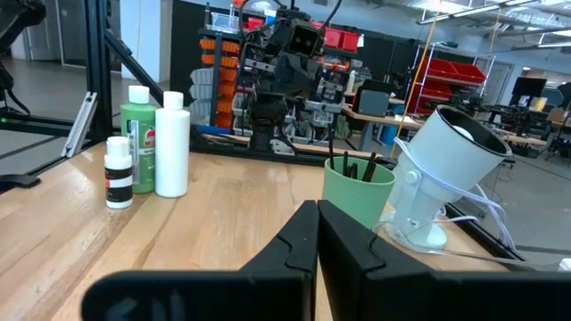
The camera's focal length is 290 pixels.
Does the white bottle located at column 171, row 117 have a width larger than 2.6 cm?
yes
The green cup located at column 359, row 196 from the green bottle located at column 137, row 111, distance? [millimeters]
318 mm
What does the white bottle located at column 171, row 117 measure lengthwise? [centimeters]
16 cm
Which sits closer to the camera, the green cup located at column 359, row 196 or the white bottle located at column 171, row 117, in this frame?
the green cup
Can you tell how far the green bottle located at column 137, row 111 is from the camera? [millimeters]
401 mm
